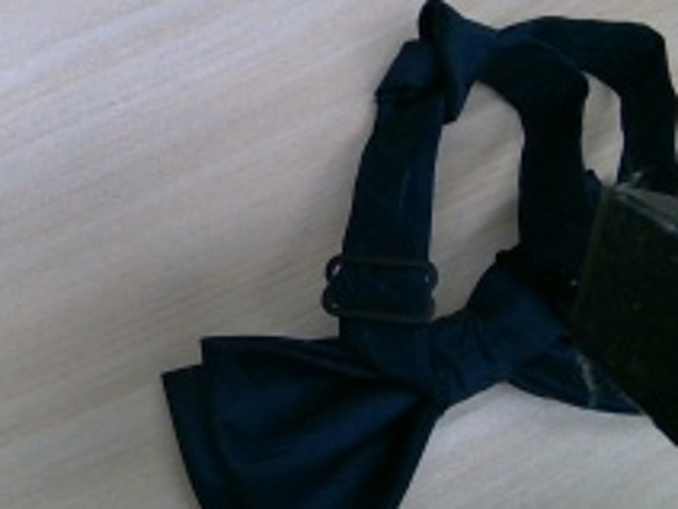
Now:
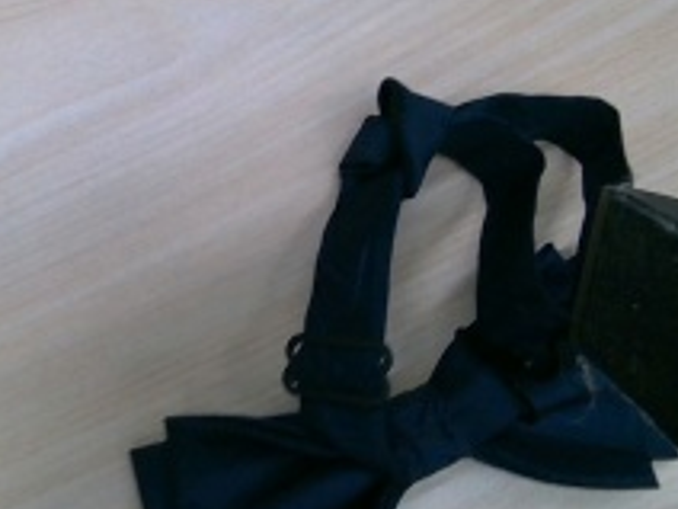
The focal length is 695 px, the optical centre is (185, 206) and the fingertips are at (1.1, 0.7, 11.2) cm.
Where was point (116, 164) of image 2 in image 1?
[148, 87]
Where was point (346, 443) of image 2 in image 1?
[387, 363]
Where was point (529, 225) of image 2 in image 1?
[577, 144]
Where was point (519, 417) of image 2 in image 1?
[559, 339]
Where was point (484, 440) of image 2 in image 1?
[523, 363]
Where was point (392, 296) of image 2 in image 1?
[435, 217]
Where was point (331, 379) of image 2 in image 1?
[373, 298]
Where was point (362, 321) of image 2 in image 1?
[405, 242]
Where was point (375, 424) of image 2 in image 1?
[418, 343]
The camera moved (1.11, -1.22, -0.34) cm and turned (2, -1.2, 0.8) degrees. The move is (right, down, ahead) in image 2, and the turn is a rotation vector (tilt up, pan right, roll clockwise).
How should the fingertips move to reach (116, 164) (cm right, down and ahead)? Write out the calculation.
Same point in image 1: (148, 87)
Lens distortion: small
With the camera's turn undone = (148, 87) rotated by (-2, 1.2, -0.8) degrees = (161, 112)
Shift in y = 112 - 164 = -52 px
Pixels from centre = 112 - 206 = -94 px
Depth = (focal length * move down - pixels from centre * move ahead) / shift = (695 * (-1.22) - (-94) * (-0.34)) / (-52) = (-847.9 - 31.96) / (-52) = -879.86 / (-52) = 16.9 cm
Right of the camera = (x - centre x) * depth / focal length = (116 - 185) * 16.9 / 695 = -1.7 cm
Down from the camera = (y - centre y) * depth / focal length = (164 - 206) * 16.9 / 695 = -1.0 cm
Offset = (right, down, depth) - fingertips = (-1.7, -1.0, 16.9) - (1.1, 0.7, 11.2) = (-2.8, -1.7, 5.7) cm
Between the fingers? no
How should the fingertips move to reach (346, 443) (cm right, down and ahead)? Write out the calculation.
Same point in image 1: (387, 363)
Lens distortion: small
With the camera's turn undone = (387, 363) rotated by (-2, 1.2, -0.8) degrees = (407, 387)
Shift in x = 407 - 346 = 61 px
Pixels from centre = 407 - 185 = 222 px
Depth = (focal length * move right - pixels from centre * move ahead) / shift = (695 * 1.11 - 222 * (-0.34)) / 61 = (771.45 - (-75.48)) / 61 = 846.93 / 61 = 13.9 cm
Right of the camera = (x - centre x) * depth / focal length = (346 - 185) * 13.9 / 695 = 3.2 cm
Down from the camera = (y - centre y) * depth / focal length = (443 - 206) * 13.9 / 695 = 4.7 cm
Offset = (right, down, depth) - fingertips = (3.2, 4.7, 13.9) - (1.1, 0.7, 11.2) = (2.1, 4.0, 2.7) cm
Between the fingers? no
